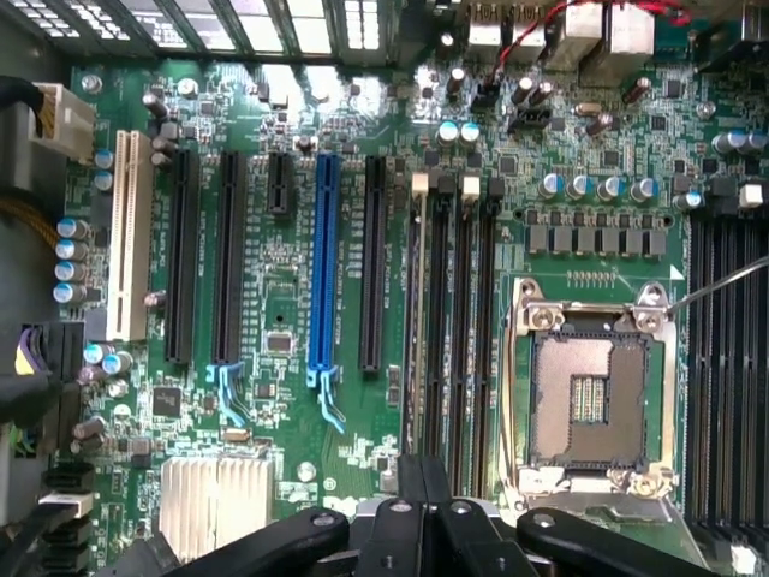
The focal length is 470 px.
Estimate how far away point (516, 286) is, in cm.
19.6
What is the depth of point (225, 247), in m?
0.202
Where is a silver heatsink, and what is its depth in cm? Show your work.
Location: (214, 499)
Opposite edges: (160, 509), (270, 511)
Size in pixels = √((270 - 160)² + (511 - 509)²) = 110 px
Real size ≈ 4.6 cm
Depth = focal length × real size / size in pixels = 470 × 4.6 / 110 = 19.7 cm
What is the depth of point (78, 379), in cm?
19.8
